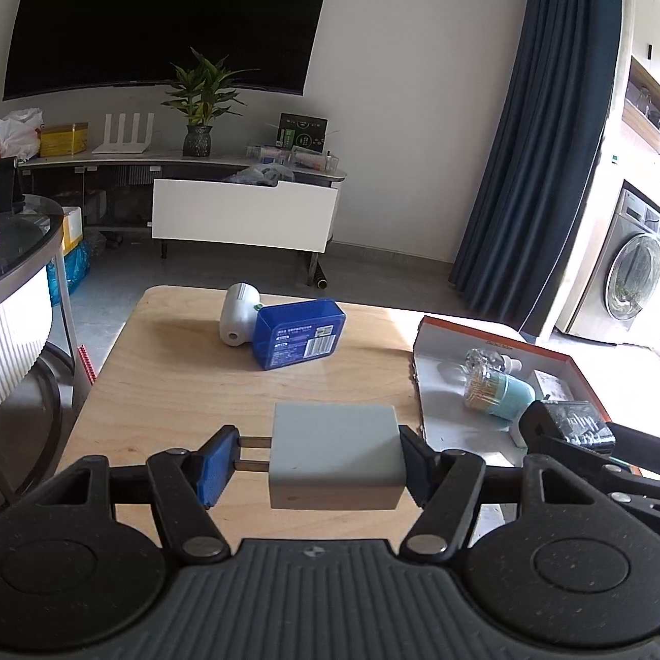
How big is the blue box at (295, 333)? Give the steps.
Actual size ≈ 9.5 cm
Endpoints: (253, 339), (342, 327)
Size in the image = √((342 - 253)² + (339 - 327)²) = 90 px
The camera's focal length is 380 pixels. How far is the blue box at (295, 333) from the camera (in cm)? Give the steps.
Distance from the camera = focal length · actual size / size in the image = 380 · 9.5 / 90 = 40.1 cm
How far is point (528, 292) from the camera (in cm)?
127.0
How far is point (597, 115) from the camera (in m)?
0.874
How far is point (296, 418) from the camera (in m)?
0.141
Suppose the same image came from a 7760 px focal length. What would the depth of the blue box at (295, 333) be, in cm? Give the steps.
Distance from the camera = focal length · actual size / size in the image = 7760 · 9.5 / 90 = 819.1 cm
